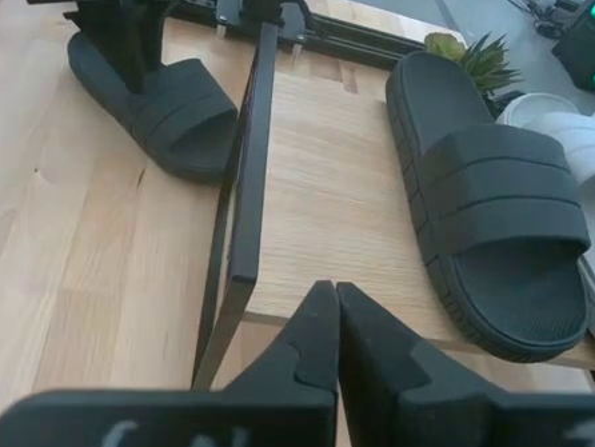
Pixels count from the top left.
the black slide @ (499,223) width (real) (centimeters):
8.8
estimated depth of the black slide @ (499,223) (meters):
0.219
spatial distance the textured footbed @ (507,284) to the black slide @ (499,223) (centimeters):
3.4
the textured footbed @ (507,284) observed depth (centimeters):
22.8
